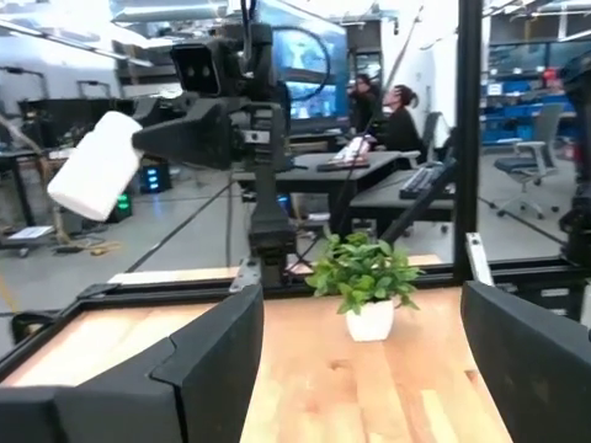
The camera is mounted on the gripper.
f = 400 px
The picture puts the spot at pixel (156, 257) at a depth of 367.8 cm.
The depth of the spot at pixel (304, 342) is 60.8 cm.
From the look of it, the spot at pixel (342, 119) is 171.0 cm from the camera.
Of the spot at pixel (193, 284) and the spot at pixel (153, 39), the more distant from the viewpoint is the spot at pixel (153, 39).
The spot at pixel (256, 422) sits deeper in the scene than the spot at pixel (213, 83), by 9.0 cm.
